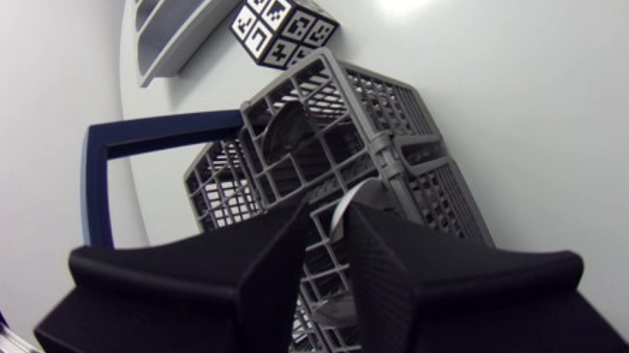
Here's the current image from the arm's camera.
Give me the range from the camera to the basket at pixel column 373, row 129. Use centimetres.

12.2 centimetres

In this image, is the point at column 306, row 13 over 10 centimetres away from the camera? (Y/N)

Y

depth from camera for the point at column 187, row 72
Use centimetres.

41.7 centimetres

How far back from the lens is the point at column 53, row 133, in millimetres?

477 millimetres

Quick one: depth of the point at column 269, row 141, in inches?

6.1 inches

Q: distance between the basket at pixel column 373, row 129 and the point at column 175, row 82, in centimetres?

41.2 centimetres

